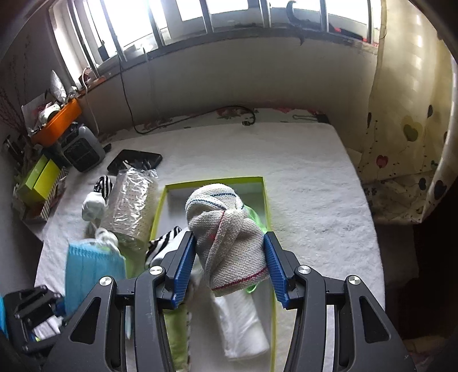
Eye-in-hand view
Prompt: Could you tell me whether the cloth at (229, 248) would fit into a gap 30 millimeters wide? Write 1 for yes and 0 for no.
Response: 0

